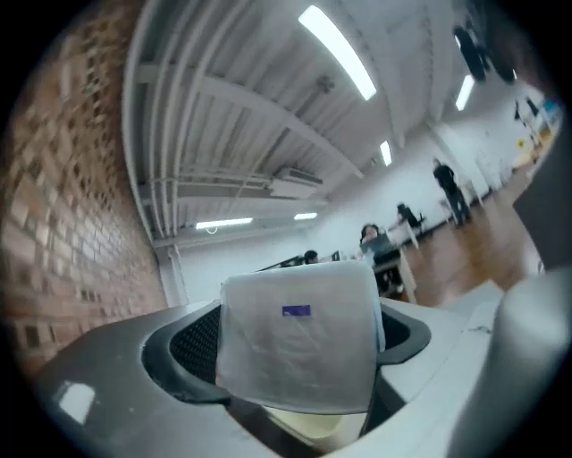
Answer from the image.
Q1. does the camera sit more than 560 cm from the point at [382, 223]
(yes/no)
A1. no

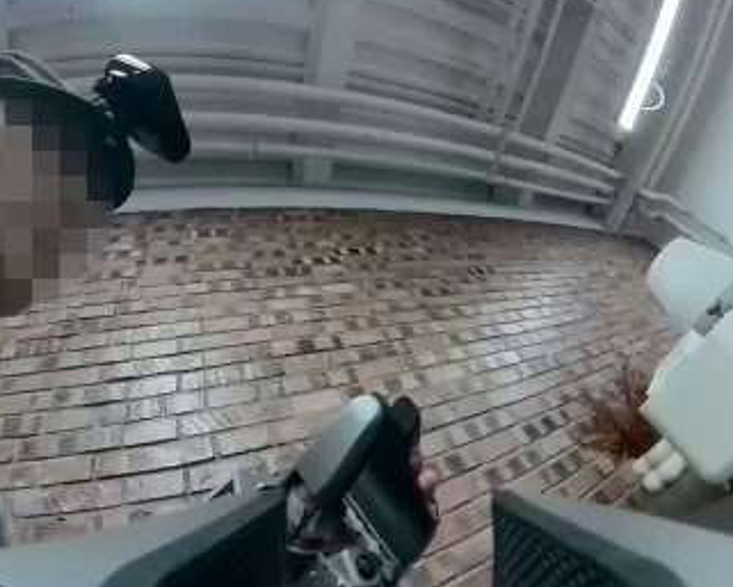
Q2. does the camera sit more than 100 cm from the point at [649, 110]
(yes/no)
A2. yes

